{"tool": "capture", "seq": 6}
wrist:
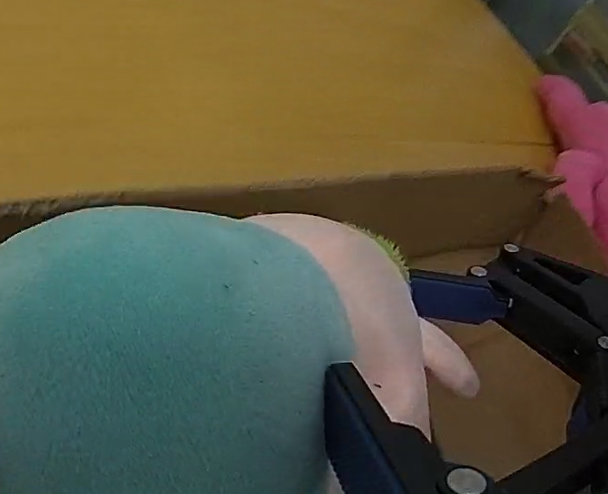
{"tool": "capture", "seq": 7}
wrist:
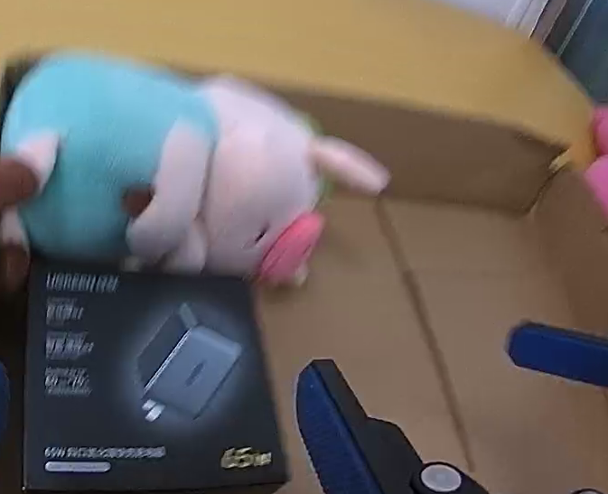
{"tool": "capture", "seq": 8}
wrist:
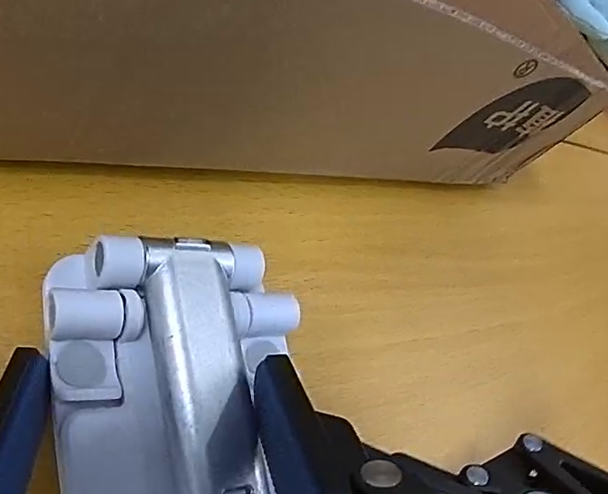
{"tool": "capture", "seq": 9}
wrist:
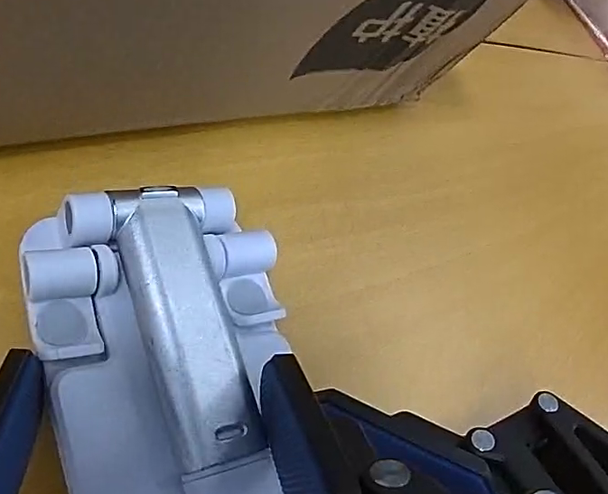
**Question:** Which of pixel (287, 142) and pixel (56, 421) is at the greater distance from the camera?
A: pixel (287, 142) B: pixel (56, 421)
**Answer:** A

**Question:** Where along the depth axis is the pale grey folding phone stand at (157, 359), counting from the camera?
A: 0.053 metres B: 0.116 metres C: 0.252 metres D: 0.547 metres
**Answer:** B

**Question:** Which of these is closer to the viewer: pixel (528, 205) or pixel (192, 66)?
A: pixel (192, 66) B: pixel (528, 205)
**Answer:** A

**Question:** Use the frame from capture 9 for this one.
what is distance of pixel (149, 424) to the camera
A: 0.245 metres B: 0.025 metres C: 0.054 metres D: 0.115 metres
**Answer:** D

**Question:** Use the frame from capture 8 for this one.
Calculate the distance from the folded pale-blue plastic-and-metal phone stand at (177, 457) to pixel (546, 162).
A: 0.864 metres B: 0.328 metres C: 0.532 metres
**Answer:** B

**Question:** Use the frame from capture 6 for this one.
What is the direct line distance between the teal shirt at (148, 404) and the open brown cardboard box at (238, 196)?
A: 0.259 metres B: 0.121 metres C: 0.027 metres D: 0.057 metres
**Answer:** B

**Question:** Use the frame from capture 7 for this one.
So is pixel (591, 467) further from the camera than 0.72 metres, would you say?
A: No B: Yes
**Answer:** A

